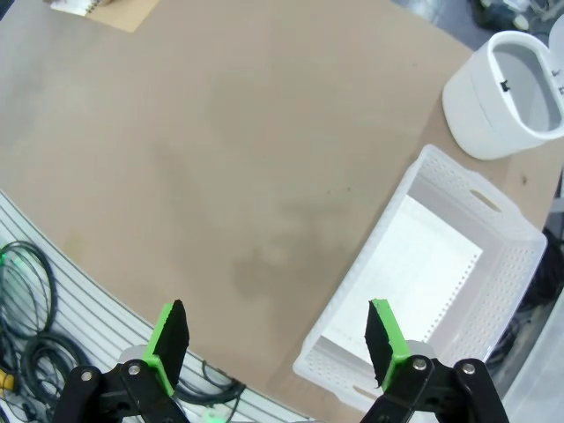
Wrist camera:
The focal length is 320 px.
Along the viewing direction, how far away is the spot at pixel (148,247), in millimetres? 406 mm
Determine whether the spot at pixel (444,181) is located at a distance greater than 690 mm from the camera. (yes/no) No
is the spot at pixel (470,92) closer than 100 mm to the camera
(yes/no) No
